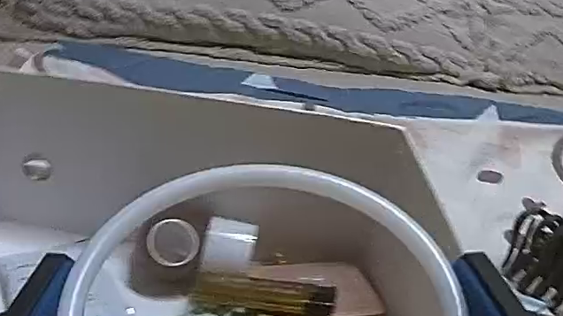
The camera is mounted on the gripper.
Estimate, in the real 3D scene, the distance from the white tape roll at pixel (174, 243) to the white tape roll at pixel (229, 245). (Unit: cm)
The segment joining the white tape roll at pixel (174, 243) and the white tape roll at pixel (229, 245) has a length of 3.4 cm.
